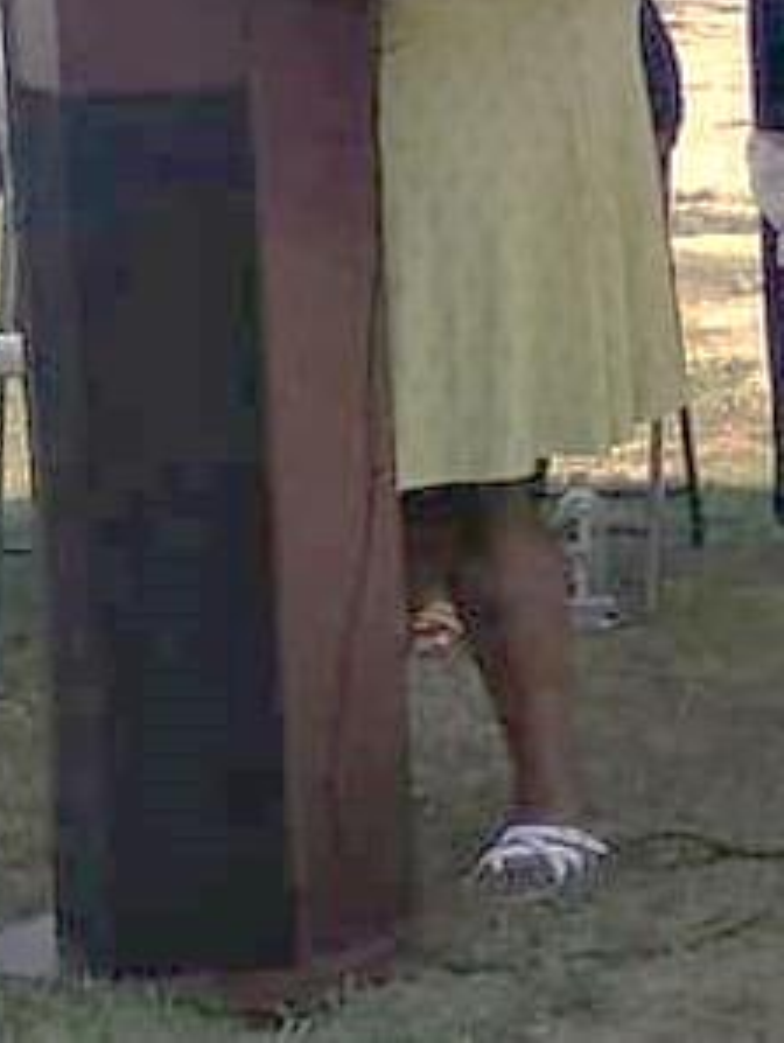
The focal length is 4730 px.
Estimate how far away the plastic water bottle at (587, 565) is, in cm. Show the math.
Opposite edges: (572, 484), (600, 629)
Actual span ≈ 24.8 cm
Span in the image = √((600 - 572)² + (629 - 484)²) = 148 px
Depth = focal length · actual span / span in the image = 4730 · 24.8 / 148 = 792.6 cm
